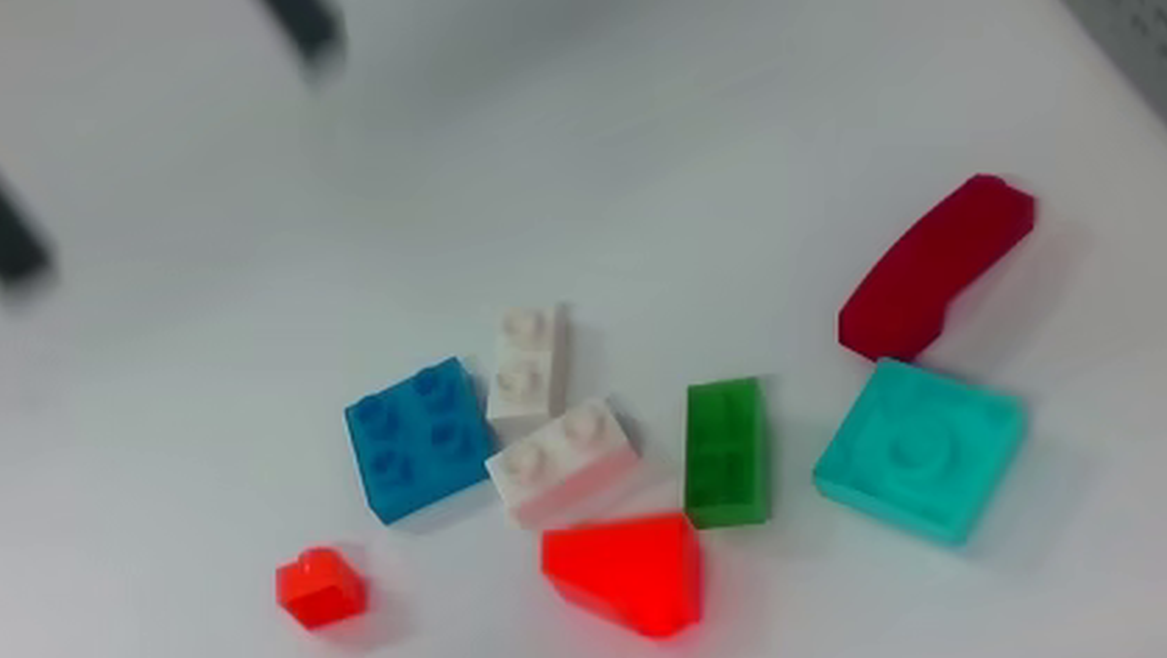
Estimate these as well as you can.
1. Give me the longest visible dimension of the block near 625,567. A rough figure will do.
3 cm
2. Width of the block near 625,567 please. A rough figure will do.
2 cm
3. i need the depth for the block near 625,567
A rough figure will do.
35 cm
